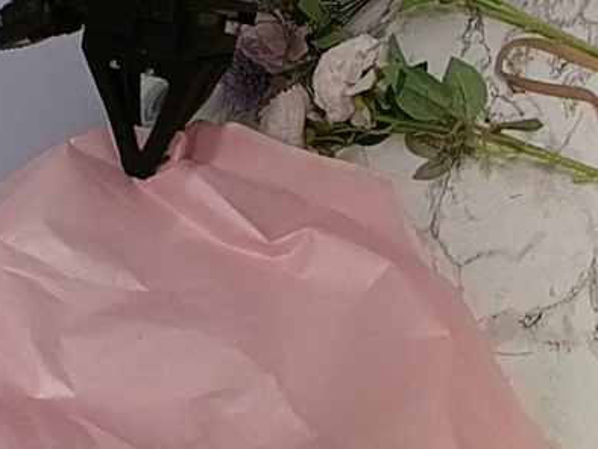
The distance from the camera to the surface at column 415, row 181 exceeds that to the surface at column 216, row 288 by 124 millimetres.
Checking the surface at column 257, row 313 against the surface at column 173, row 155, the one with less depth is the surface at column 257, row 313.
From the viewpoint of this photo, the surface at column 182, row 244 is 244 millimetres away.
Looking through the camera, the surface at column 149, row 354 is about 197 millimetres away.
